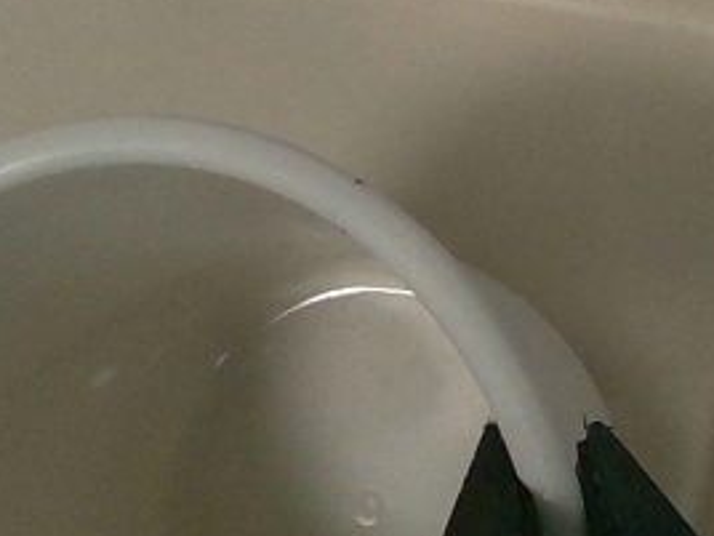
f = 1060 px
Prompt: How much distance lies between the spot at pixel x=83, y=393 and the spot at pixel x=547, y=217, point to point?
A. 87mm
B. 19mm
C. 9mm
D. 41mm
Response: A.

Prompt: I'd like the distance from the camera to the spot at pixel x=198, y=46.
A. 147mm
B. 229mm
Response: B.

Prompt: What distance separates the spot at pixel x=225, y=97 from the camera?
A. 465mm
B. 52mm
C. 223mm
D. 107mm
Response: C.

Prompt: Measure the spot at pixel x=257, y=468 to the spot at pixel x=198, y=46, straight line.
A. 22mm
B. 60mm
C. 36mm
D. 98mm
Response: D.

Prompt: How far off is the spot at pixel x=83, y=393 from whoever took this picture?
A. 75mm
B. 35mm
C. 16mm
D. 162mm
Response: D.

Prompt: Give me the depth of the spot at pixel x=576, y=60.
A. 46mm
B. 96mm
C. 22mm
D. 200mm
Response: D.

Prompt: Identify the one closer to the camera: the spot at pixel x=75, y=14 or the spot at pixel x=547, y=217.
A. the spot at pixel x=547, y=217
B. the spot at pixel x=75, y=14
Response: A.

